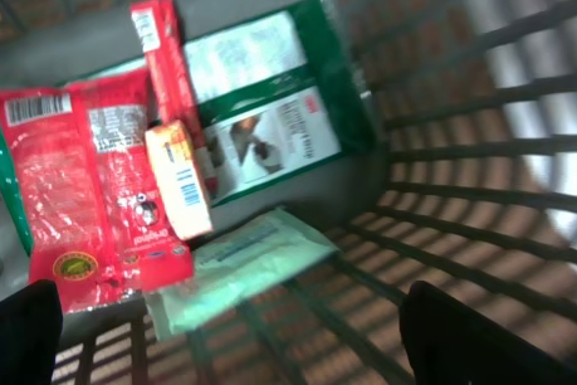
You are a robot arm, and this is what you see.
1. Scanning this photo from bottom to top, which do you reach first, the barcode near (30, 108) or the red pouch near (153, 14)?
The barcode.
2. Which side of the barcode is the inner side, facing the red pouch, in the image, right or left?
Right.
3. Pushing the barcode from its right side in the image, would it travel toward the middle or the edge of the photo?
The edge.
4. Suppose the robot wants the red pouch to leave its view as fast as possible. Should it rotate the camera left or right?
Right.
